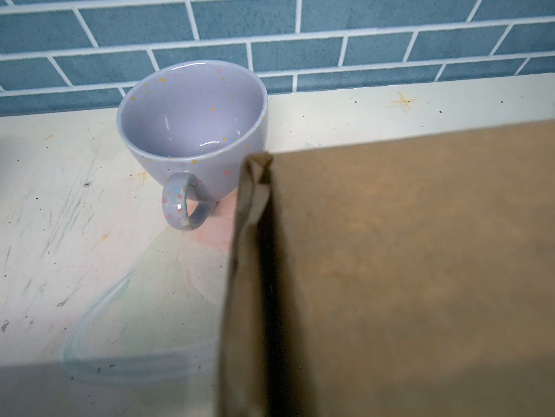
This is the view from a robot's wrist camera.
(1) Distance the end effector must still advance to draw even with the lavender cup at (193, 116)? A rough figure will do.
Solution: 21 cm.
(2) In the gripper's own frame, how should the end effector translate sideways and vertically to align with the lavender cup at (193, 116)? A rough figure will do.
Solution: 8 cm to the left, then 7 cm up.
